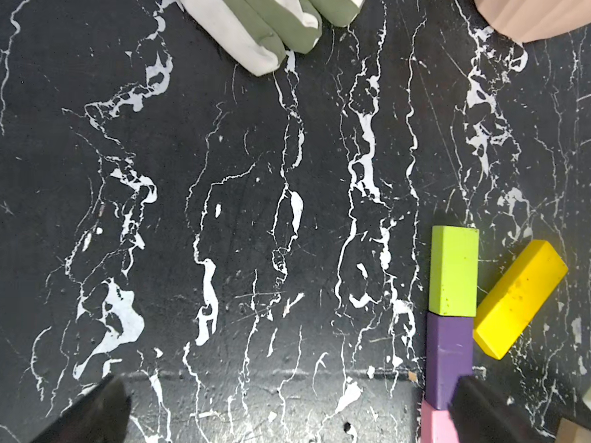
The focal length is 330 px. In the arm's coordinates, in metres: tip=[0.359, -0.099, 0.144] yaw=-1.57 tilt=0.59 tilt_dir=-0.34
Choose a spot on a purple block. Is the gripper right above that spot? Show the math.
Purple block: pixel (449, 344)
Where the gripper would land: (252, 305)
Offset right in the picture ~ 0.139 m
Offset up in the picture ~ -0.028 m
Picture right, in the arm's axes = (cos(yaw), sin(yaw)) = (cos(-1.57), sin(-1.57)) = (0.001, -1.000)
Picture up, in the arm's axes = (-sin(yaw), cos(yaw)) = (1.000, 0.001)
Move = offset right * picture right + offset up * picture up = 0.139 * (0.001, -1.000) + (-0.028) * (1.000, 0.001) = (-0.028, -0.139) m
New position = tip + move = (0.359, -0.099) + (-0.028, -0.139) = (0.331, -0.238) m
Distance to move = sqrt((-0.028)**2 + (-0.139)**2) = 0.142 m
Lined up (within 0.02 m)? 0.142 >= 0.02, so no
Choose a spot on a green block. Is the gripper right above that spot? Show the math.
Green block: pixel (455, 242)
Where the gripper would land: (252, 305)
Offset right in the picture ~ 0.146 m
Offset up in the picture ~ 0.040 m
Picture right, in the arm's axes = (cos(yaw), sin(yaw)) = (cos(-1.57), sin(-1.57)) = (0.001, -1.000)
Picture up, in the arm's axes = (-sin(yaw), cos(yaw)) = (1.000, 0.001)
Move = offset right * picture right + offset up * picture up = 0.146 * (0.001, -1.000) + 0.040 * (1.000, 0.001) = (0.040, -0.146) m
New position = tip + move = (0.359, -0.099) + (0.040, -0.146) = (0.399, -0.245) m
Distance to move = sqrt(0.040**2 + (-0.146)**2) = 0.151 m
Lined up (within 0.02 m)? 0.151 >= 0.02, so no
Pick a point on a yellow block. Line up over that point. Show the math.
Yellow block: pixel (508, 307)
Where the gripper would land: (252, 305)
Offset right in the picture ~ 0.190 m
Offset up in the picture ~ -0.006 m
Picture right, in the arm's axes = (cos(yaw), sin(yaw)) = (cos(-1.57), sin(-1.57)) = (0.001, -1.000)
Picture up, in the arm's axes = (-sin(yaw), cos(yaw)) = (1.000, 0.001)
Move = offset right * picture right + offset up * picture up = 0.190 * (0.001, -1.000) + (-0.006) * (1.000, 0.001) = (-0.006, -0.190) m
New position = tip + move = (0.359, -0.099) + (-0.006, -0.190) = (0.353, -0.289) m
Distance to move = sqrt((-0.006)**2 + (-0.190)**2) = 0.190 m
Lined up before the move (within 0.02 m)? 0.190 >= 0.02, so no
